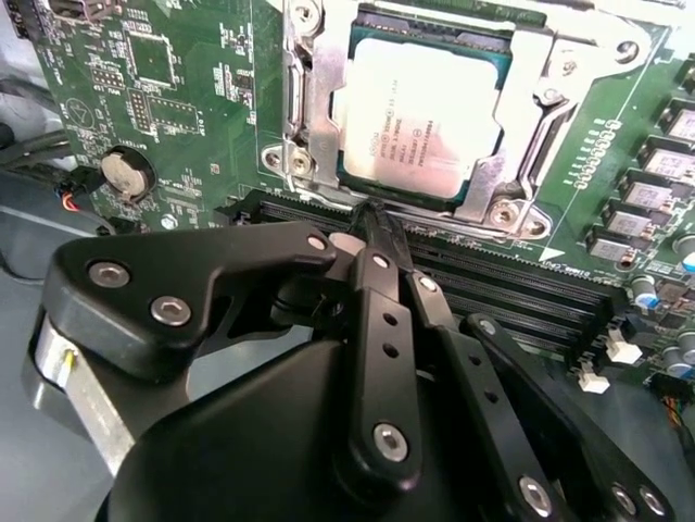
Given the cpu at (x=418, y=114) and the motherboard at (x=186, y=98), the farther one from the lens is the motherboard.
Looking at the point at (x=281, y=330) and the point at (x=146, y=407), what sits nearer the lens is the point at (x=146, y=407).
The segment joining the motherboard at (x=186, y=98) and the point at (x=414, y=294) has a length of 4.2 inches.
